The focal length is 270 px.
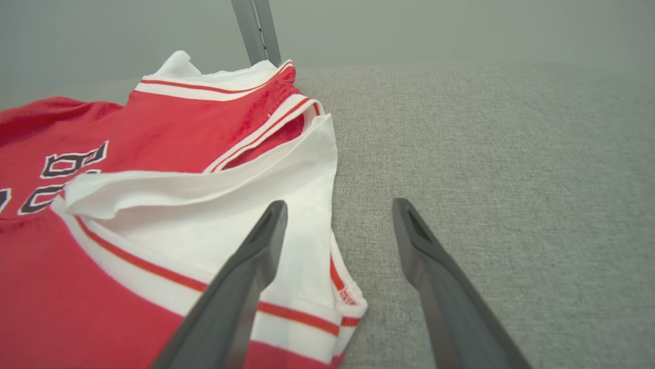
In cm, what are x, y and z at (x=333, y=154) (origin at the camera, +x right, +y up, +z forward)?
(0.4, 1.8, 16.4)

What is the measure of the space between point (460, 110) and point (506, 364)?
19.8 centimetres

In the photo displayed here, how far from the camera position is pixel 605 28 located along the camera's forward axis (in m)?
0.504

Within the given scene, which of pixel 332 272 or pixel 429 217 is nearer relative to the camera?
pixel 332 272

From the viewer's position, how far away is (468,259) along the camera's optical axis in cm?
12.6

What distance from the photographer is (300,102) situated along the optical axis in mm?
186

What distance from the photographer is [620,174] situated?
156mm

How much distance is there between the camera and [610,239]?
0.128m

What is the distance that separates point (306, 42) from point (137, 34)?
38.2cm

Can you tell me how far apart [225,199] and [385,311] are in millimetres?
93

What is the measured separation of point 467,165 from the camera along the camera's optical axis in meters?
0.167

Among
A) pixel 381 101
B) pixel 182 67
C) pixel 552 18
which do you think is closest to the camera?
pixel 381 101

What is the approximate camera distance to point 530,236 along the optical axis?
13.2cm

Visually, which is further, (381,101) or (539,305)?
(381,101)

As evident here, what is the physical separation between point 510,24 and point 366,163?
57.6 centimetres

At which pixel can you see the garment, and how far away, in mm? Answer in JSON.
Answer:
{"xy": [146, 127], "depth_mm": 207}

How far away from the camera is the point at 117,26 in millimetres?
579

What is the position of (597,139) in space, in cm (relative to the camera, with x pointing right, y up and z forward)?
(18.9, 3.1, 17.9)
